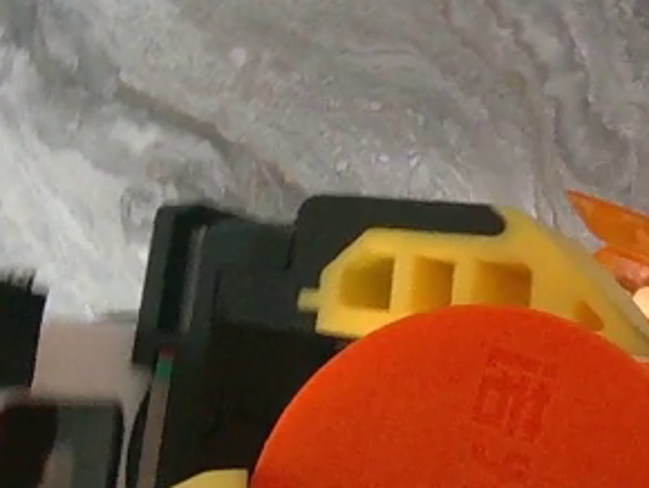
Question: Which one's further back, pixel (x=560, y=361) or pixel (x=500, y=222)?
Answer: Pixel (x=500, y=222), it's more distant.

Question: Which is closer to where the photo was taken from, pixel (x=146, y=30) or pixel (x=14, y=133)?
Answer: Looks like pixel (x=146, y=30).

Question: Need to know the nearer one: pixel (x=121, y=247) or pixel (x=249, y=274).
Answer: pixel (x=249, y=274)

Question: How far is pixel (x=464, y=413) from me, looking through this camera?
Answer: Roughly 8.2 centimetres from the viewpoint.

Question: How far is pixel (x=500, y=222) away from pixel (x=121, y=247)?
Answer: Around 35.0 centimetres, point to point.

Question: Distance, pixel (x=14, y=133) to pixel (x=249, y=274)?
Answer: Somewhere around 41.1 centimetres.

